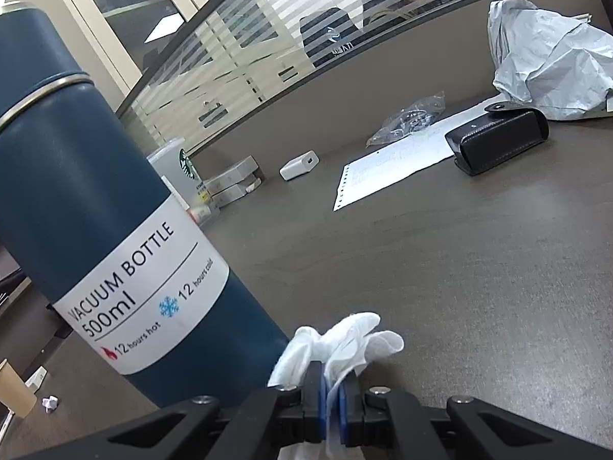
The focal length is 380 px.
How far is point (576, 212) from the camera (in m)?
0.172
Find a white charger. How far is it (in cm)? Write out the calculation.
Location: (300, 165)
Opposite edges: (281, 175), (318, 157)
Apparent size = √((318 − 281)² + (175 − 157)²) = 41 px
Real size ≈ 6.3 cm
Depth = focal length × real size ÷ apparent size = 380 × 6.3 ÷ 41 = 58.4 cm
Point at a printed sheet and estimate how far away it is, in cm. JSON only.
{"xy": [389, 164], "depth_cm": 38.4}
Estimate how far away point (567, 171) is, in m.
0.203
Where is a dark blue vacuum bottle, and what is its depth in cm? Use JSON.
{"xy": [83, 225], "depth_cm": 10.1}
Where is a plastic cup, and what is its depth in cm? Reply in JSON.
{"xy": [180, 169], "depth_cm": 62.3}
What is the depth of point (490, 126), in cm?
24.8
